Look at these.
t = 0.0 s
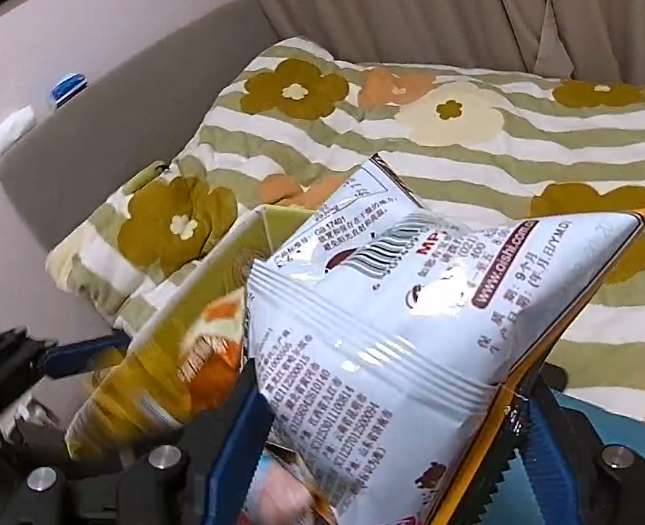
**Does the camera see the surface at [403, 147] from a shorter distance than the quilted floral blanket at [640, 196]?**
No.

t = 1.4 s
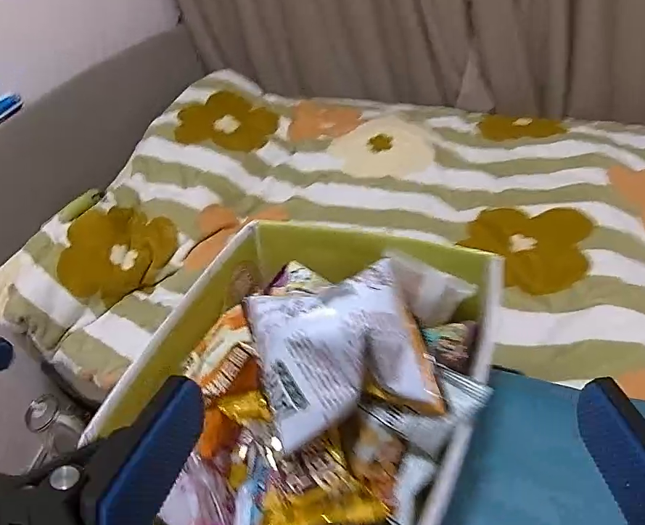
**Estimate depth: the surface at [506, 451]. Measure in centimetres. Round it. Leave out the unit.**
34

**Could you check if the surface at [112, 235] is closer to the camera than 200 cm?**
Yes.

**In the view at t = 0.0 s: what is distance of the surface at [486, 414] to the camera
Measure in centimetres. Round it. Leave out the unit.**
8

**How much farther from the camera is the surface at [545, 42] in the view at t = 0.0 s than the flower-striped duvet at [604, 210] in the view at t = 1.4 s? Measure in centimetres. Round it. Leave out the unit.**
27

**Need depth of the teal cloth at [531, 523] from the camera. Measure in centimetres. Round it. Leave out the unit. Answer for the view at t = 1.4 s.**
29

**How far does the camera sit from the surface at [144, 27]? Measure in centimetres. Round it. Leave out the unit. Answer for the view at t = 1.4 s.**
125

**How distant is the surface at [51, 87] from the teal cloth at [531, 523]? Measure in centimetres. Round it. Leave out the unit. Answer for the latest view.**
138

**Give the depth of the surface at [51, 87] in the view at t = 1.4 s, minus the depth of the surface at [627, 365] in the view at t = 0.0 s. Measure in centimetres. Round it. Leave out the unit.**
58

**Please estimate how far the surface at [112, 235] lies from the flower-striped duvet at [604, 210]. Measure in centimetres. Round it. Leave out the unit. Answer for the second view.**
102

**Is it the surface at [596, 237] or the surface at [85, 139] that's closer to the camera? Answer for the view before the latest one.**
surface at [596, 237]

